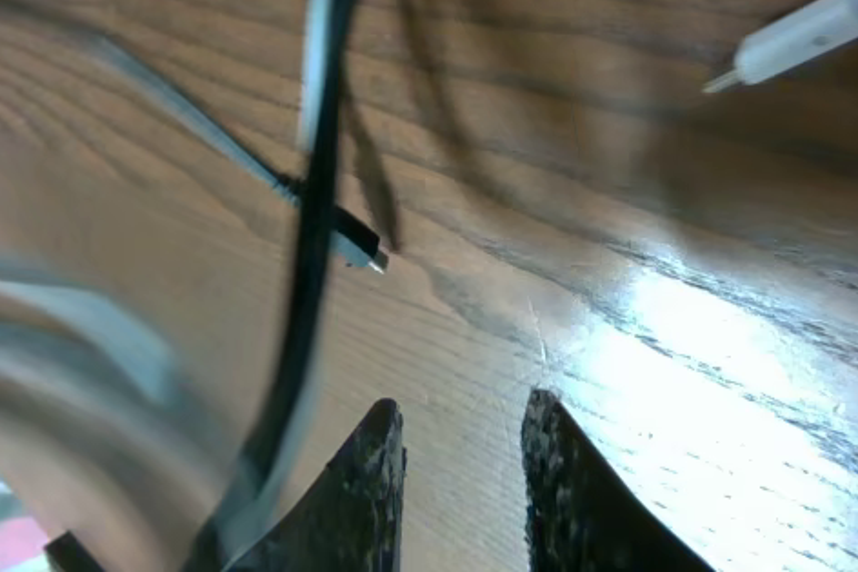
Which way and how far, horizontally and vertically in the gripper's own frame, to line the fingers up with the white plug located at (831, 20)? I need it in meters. It's 0.059 m to the right and 0.065 m up in the gripper's frame.
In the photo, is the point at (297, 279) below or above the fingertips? In the photo, the point at (297, 279) is above the fingertips.
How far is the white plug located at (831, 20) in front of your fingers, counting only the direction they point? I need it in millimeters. 25 mm in the pointing direction.
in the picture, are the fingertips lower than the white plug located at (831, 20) Yes.
